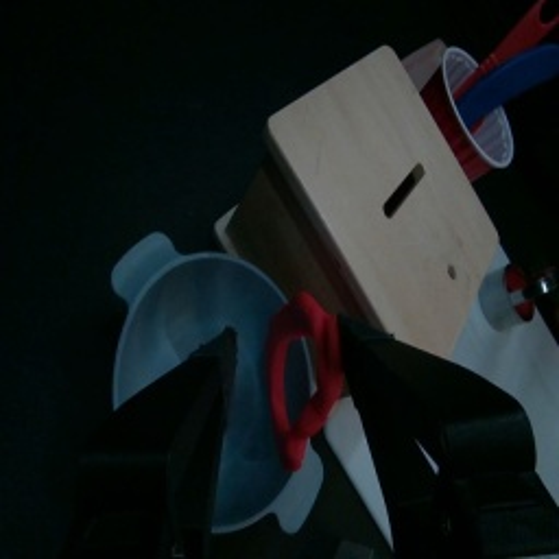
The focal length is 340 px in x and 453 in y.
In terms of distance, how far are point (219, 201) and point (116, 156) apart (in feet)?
0.308

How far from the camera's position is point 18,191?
25.6 centimetres

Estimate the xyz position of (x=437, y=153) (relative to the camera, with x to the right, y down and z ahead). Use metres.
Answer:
(0.137, -0.082, 0.294)

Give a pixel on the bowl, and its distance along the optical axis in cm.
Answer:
[195, 302], 25.8 cm

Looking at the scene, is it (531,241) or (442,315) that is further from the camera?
(531,241)

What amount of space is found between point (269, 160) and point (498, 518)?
0.636 ft

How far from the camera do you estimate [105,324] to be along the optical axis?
25.8 centimetres

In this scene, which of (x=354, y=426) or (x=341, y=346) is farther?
(x=354, y=426)

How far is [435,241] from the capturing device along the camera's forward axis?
0.262 meters

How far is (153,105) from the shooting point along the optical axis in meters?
0.326

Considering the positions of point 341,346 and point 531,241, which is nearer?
point 341,346

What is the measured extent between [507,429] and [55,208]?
30.2cm

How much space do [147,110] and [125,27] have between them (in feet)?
0.247

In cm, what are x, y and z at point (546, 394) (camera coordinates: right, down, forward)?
(36.2, 11.6, 45.6)

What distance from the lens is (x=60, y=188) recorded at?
0.883ft

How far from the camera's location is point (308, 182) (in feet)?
0.721

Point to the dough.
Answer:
(298,374)

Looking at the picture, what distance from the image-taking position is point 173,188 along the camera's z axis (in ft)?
1.022

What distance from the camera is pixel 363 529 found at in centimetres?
30.7
